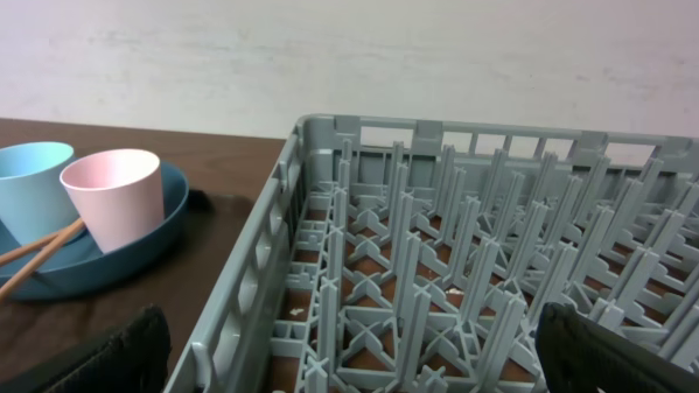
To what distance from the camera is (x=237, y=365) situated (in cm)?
20.6

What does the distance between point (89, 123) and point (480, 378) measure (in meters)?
0.711

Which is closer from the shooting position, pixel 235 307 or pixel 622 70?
pixel 235 307

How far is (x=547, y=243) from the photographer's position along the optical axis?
376 millimetres

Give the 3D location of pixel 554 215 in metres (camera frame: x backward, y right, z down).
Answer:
(-0.370, 0.200, 0.018)

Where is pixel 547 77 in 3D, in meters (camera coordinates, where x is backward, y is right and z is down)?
(-0.541, 0.283, -0.170)

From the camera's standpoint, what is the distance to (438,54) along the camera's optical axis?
1.768 feet

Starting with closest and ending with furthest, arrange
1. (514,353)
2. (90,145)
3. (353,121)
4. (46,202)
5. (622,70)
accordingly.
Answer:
(514,353) < (46,202) < (353,121) < (622,70) < (90,145)

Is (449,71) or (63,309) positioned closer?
(63,309)

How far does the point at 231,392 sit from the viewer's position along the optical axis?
0.645ft

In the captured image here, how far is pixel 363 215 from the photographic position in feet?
1.321

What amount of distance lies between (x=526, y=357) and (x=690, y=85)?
51.6 cm

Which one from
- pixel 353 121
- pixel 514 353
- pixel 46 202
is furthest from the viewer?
pixel 353 121

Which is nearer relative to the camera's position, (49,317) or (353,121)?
(49,317)

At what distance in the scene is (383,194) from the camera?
44.7 cm

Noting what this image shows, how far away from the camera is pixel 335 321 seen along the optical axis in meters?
0.236

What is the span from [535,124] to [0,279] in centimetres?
63.7

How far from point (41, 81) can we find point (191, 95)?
0.258 meters

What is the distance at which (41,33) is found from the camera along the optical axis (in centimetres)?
57.4

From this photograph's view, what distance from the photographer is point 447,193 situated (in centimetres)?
42.1

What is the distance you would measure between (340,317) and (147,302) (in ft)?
0.536

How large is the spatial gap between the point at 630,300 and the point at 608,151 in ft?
1.211

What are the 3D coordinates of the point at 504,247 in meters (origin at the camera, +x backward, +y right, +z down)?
(-0.376, 0.153, 0.051)
